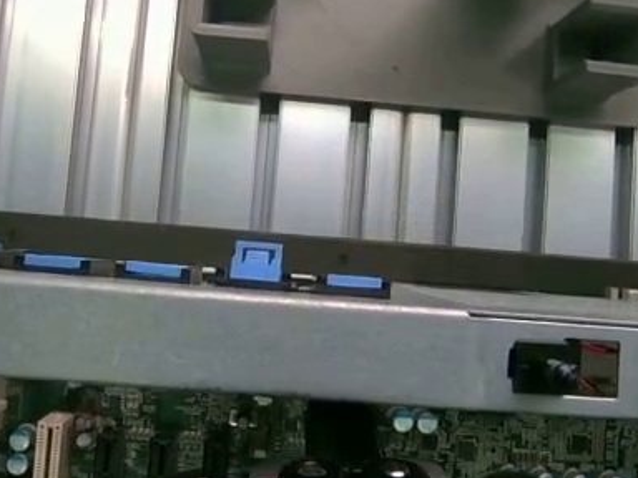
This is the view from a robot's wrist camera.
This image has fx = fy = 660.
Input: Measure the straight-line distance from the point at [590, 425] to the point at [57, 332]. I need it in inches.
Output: 9.0 inches
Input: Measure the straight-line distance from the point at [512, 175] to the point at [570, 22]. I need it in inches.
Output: 2.7 inches
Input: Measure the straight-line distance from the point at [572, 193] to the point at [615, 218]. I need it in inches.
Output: 0.9 inches
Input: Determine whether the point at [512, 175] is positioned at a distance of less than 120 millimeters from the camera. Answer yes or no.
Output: no
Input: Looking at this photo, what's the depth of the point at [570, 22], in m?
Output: 0.265 meters
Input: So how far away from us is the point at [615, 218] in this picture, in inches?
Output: 11.5 inches
